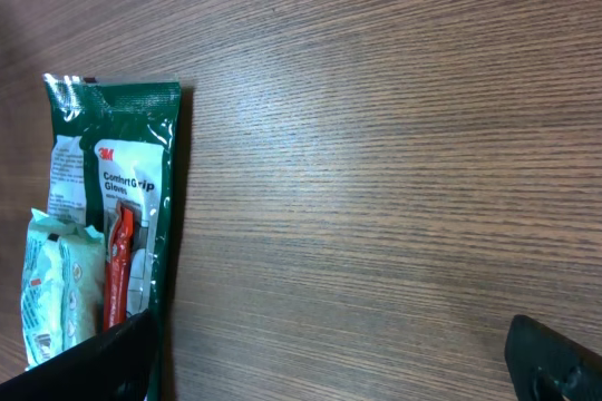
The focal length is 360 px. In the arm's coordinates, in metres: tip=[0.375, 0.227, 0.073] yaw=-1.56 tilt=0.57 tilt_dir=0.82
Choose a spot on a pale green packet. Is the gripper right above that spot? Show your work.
Pale green packet: pixel (64, 261)
Going straight down, the gripper lands at: (406, 266)
Gap right in the picture ≈ -0.220 m
Gap up in the picture ≈ -0.014 m
Picture right, in the arm's axes = (cos(yaw), sin(yaw)) = (cos(-1.56), sin(-1.56)) = (0.011, -1.000)
Picture up, in the arm's axes = (-sin(yaw), cos(yaw)) = (1.000, 0.011)
Move = gap right × picture right + gap up × picture up = -0.220 × (0.011, -1.000) + (-0.014) × (1.000, 0.011) = (-0.016, 0.220) m
Target = tip + move = (0.375, 0.227) + (-0.016, 0.220) = (0.359, 0.447) m
Length of the move = √((-0.016)² + 0.220²) = 0.221 m
Lined up (within 0.02 m)? 0.221 ≥ 0.02, so no
